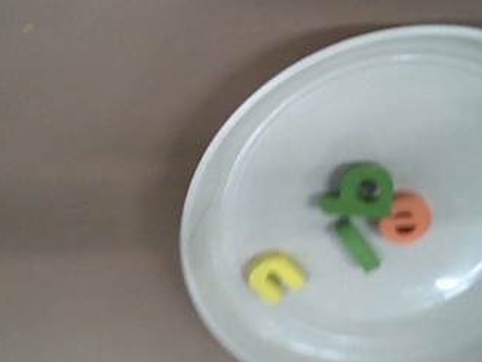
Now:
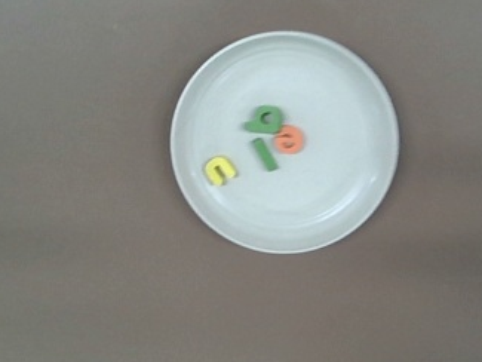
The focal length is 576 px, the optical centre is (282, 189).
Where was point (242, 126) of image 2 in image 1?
[317, 200]
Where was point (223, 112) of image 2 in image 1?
[277, 179]
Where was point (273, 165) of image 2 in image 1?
[373, 261]
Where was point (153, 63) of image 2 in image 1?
[125, 92]
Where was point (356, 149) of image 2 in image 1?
out of view
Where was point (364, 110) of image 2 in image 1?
out of view
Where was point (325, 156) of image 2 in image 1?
[470, 240]
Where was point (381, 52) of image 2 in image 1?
out of view
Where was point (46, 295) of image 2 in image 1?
out of view
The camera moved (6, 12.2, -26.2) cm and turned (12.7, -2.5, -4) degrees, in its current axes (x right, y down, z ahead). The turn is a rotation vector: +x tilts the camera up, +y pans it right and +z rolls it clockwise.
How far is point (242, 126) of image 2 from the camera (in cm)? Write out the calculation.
Match in image 1: (317, 200)
Lens distortion: small
With the camera's turn undone = (317, 200) rotated by (-12.7, 2.5, 4) degrees = (338, 334)
Disparity in y = 334 − 126 = 208 px
Pixels from centre = 334 − 189 = 145 px
Depth = (focal length × move down − pixels from centre × move ahead) ÷ disparity = (576 × 12.2 − 145 × (-26.2)) ÷ 208 = (7027.2 − (-3799)) ÷ 208 = 10826.2 ÷ 208 = 52.0 cm
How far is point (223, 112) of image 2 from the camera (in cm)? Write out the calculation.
Match in image 1: (277, 179)
Lens distortion: small
With the camera's turn undone = (277, 179) rotated by (-12.7, 2.5, 4) degrees = (299, 309)
Disparity in y = 309 − 112 = 197 px
Pixels from centre = 309 − 189 = 120 px
Depth = (focal length × move down − pixels from centre × move ahead) ÷ disparity = (576 × 12.2 − 120 × (-26.2)) ÷ 197 = (7027.2 − (-3144)) ÷ 197 = 10171.2 ÷ 197 = 51.6 cm
